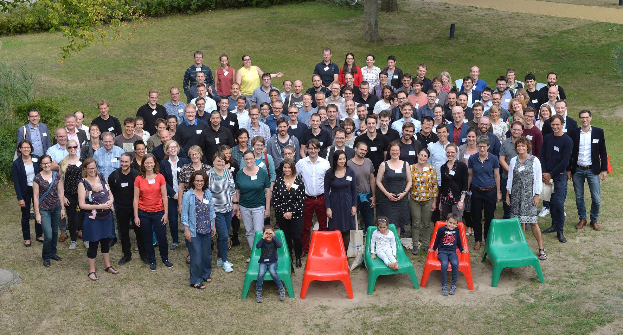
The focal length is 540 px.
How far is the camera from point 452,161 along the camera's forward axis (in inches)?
308

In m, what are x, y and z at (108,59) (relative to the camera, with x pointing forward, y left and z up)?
(18.12, 6.79, 3.60)

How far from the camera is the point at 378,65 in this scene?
17.1m

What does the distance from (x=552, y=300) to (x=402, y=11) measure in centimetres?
1881

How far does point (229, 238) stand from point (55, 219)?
2478 millimetres

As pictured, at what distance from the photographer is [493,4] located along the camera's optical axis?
24.4m

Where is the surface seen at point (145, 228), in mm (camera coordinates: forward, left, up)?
(7449, 2275, -830)

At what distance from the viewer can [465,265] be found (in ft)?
22.9

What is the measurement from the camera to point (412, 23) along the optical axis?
21.8 meters

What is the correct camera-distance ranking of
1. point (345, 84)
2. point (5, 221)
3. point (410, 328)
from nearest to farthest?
point (410, 328) < point (5, 221) < point (345, 84)

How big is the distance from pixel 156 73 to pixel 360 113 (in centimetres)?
962

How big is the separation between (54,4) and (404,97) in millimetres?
7769

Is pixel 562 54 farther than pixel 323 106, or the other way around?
pixel 562 54

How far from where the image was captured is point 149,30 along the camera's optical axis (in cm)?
2102

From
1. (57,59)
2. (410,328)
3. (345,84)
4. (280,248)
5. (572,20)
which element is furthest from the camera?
(572,20)

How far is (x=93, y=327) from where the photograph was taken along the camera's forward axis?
6.16 m

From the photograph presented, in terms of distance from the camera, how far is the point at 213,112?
8812 mm

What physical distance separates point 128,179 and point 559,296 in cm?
574

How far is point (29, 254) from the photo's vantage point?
7.98 metres

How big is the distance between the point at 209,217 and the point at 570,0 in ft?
76.2

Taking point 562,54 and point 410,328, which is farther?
point 562,54

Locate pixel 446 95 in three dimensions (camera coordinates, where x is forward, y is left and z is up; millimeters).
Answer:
(10492, -2606, 1380)

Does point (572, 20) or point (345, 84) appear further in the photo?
point (572, 20)
